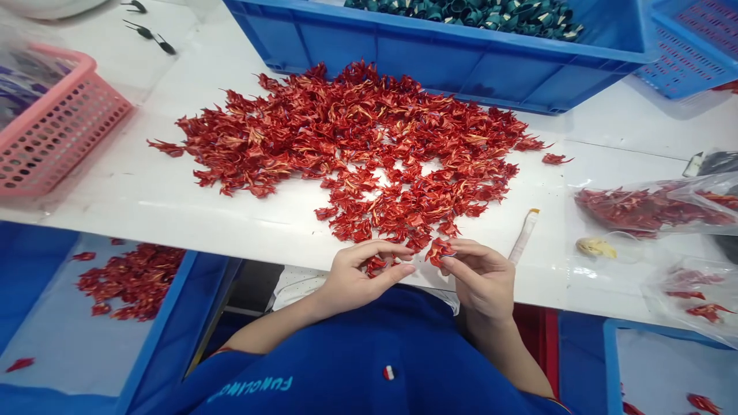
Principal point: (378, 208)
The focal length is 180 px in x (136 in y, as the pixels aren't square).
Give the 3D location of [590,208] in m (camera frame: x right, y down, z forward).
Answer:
(0.338, 0.001, 0.288)

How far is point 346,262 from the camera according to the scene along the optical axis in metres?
0.184

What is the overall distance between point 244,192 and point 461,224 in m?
0.351

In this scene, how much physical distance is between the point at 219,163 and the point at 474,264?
39.5cm

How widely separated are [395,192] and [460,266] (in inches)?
6.17

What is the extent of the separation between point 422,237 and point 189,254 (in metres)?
0.441

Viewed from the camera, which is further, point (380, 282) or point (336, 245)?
point (336, 245)

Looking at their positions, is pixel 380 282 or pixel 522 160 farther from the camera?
pixel 522 160

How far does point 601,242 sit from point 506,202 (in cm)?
14.4

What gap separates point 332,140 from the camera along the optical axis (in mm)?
299

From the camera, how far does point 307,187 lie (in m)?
0.294

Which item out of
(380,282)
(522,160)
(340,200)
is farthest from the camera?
(522,160)

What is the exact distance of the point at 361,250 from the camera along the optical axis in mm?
188

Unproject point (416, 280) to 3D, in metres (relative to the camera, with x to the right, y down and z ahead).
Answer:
(0.054, 0.137, 0.262)

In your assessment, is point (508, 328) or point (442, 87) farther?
point (442, 87)

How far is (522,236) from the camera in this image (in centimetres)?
27.8

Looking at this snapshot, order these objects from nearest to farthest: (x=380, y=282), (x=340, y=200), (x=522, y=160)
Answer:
(x=380, y=282) → (x=340, y=200) → (x=522, y=160)

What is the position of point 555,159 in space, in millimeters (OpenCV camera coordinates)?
(308, -113, 315)

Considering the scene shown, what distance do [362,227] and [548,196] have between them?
0.326 metres

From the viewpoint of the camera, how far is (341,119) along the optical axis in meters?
0.277

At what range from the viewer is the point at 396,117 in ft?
1.036

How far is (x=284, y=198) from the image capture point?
11.30 inches

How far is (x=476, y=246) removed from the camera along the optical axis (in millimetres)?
197
